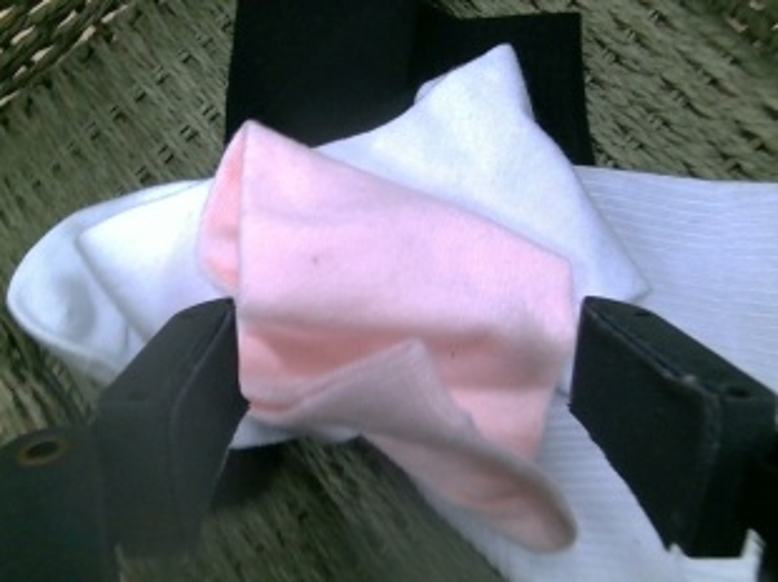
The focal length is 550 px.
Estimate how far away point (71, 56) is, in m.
0.21
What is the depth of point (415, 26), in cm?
16.1
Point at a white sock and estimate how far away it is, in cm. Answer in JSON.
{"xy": [693, 252], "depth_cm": 15.5}
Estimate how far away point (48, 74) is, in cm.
20.5
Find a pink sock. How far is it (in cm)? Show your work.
Location: (392, 302)
Edges: (202, 237), (548, 403)
Span in the image = √((548 - 202)² + (403 - 237)²) = 384 px
True span ≈ 9.1 cm
Depth = focal length · true span / span in the image = 550 · 9.1 / 384 = 13.0 cm
